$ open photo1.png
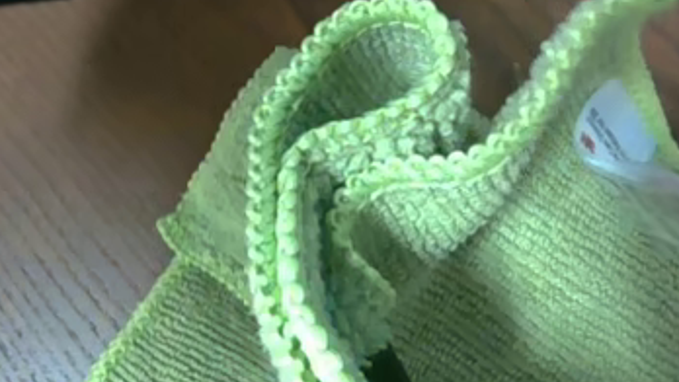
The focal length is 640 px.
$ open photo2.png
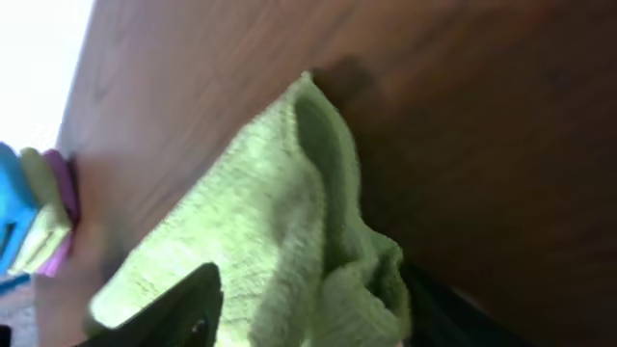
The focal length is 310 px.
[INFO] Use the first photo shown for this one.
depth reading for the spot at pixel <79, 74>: 7.1 inches.
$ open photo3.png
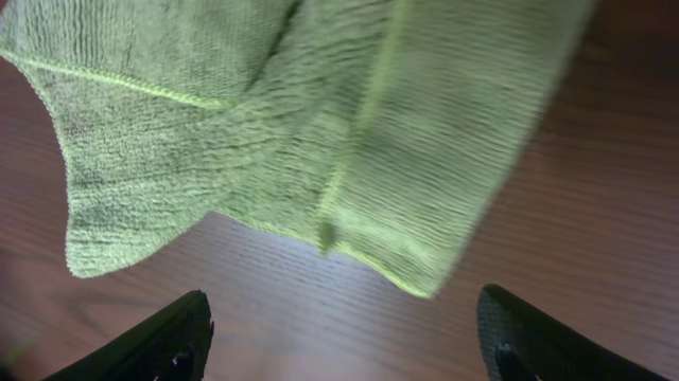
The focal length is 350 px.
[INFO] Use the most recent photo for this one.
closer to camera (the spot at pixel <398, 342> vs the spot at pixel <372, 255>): The spot at pixel <372, 255>.
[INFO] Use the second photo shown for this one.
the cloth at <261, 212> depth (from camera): 4.3 inches.
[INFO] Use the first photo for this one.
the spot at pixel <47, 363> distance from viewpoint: 6.3 inches.
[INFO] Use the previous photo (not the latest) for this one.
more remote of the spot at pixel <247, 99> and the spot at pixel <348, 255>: The spot at pixel <247, 99>.
